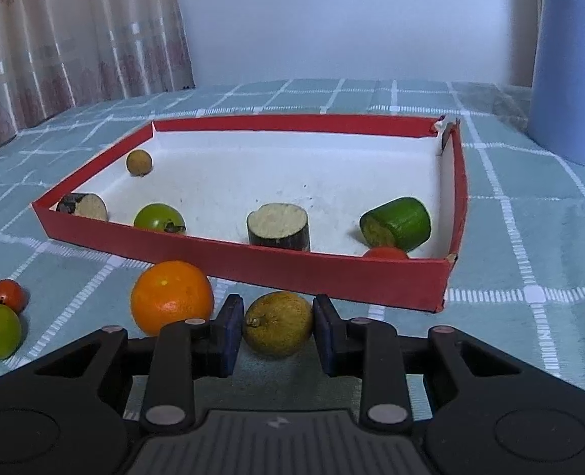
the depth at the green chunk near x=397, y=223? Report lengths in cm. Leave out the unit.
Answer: 20.2
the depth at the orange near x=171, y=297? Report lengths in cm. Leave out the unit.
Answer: 17.3
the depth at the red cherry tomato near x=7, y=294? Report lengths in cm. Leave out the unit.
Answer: 19.7
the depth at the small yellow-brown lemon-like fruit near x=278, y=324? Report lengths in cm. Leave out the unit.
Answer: 14.1
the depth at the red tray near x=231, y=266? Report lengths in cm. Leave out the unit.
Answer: 20.5
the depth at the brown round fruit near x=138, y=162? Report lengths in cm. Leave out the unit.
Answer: 34.5
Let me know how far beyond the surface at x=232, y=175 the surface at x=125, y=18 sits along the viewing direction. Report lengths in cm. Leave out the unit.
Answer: 75.5
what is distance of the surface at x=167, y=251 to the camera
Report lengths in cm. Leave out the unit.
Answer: 22.0
